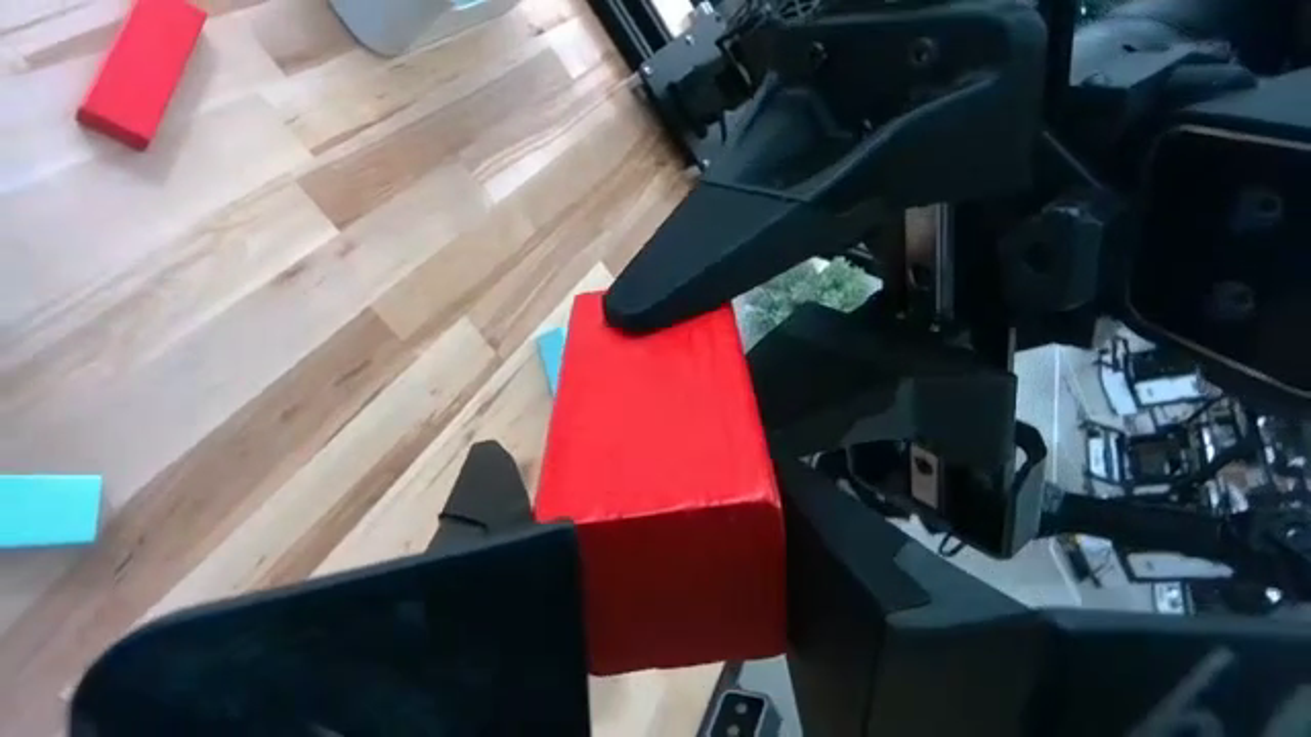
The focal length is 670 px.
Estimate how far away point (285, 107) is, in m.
0.404
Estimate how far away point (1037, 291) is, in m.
0.144
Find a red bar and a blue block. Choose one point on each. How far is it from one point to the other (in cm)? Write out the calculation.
Red bar: at (119, 111), depth: about 32.7 cm
Blue block: at (48, 502), depth: about 27.7 cm
Gap in the image plane: about 18.6 cm
Depth gap = 32.7 - 27.7 = 5.0 cm
Distance = sqrt(gap in the image plane^2 + depth gap^2) = sqrt(18.6^2 + 5.0^2) = 19.3 cm
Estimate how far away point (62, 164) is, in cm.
31.8
